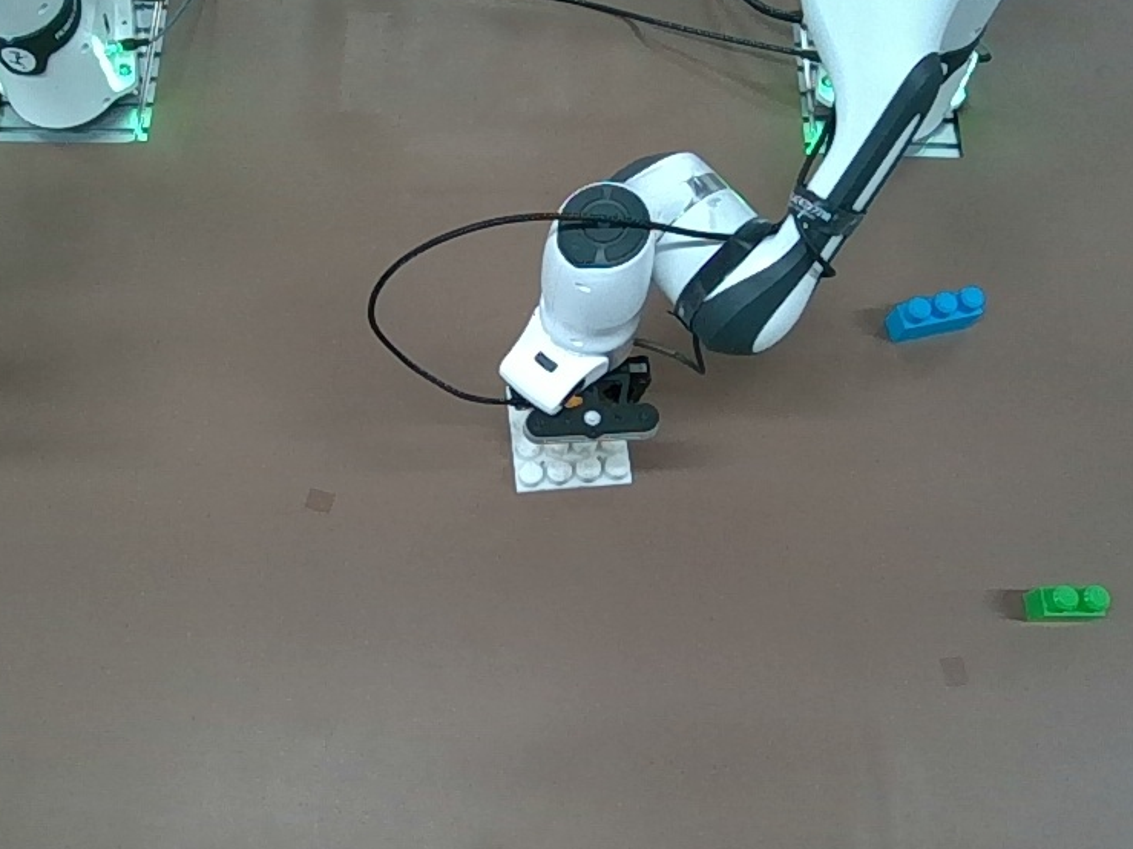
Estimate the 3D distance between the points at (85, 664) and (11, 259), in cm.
51.0
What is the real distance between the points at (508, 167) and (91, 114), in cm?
54.0
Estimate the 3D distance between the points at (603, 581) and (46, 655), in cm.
59.6
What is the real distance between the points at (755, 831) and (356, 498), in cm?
53.8
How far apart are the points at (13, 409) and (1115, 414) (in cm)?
126.1
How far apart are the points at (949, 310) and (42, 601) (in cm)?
105.8
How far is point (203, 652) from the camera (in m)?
1.055
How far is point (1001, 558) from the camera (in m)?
1.087
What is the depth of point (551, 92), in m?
1.274
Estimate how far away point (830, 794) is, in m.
1.008
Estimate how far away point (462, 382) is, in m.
1.160
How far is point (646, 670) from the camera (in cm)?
104.8
